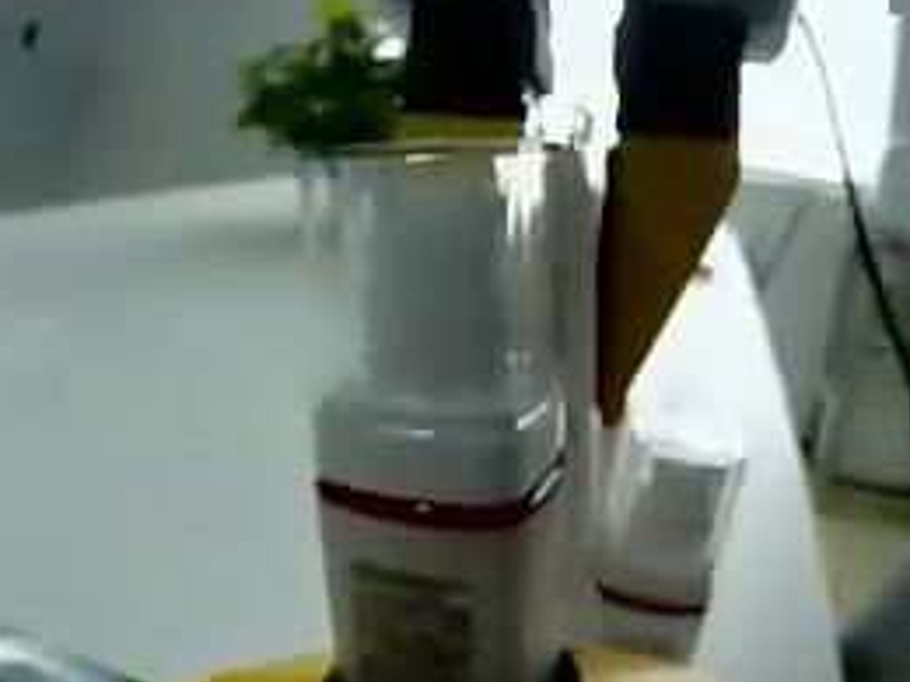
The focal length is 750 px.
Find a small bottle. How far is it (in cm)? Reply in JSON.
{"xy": [439, 431], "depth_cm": 7.9}
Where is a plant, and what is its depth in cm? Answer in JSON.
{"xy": [323, 92], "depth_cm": 101.6}
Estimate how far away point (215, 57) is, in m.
2.502
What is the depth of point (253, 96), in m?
1.054
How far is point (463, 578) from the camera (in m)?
0.084
